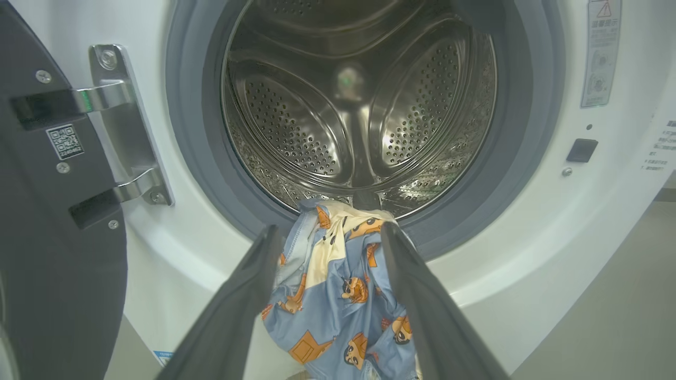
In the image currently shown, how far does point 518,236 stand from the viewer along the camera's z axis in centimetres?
28.3

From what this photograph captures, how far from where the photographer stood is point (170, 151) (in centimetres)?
22.6

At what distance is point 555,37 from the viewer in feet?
0.603

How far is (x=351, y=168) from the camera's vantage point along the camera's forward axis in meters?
0.608

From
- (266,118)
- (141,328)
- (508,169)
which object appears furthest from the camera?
(266,118)

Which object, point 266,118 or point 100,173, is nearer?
point 100,173

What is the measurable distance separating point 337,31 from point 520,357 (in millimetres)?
619

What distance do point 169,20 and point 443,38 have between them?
1.510 ft

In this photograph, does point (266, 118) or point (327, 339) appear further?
point (266, 118)

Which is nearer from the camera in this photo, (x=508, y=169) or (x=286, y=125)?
(x=508, y=169)

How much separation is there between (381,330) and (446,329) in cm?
25.3

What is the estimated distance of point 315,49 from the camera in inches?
18.36

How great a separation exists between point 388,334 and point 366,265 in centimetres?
7.4

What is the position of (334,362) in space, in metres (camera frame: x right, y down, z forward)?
(-0.005, 0.186, 0.302)

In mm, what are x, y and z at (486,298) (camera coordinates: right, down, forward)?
(179, 115, 312)

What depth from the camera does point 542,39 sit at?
0.184 metres

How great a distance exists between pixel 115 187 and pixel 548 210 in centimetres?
40.3

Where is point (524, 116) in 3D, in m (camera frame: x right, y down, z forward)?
(0.159, -0.076, 0.218)

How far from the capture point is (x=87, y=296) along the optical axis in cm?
18.8

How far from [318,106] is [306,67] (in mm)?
77

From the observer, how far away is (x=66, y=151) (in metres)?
0.162

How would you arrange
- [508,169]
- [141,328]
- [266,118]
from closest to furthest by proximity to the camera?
[508,169] < [141,328] < [266,118]

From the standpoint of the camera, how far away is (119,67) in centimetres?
18.7
